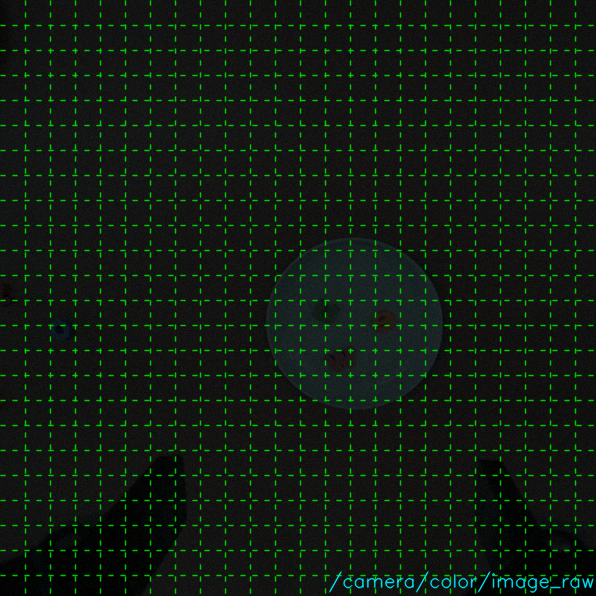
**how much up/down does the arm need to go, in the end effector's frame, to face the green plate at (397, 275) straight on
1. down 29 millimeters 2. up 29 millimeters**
2

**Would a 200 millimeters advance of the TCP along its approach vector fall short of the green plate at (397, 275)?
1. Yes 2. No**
1

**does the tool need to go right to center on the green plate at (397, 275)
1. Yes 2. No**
1

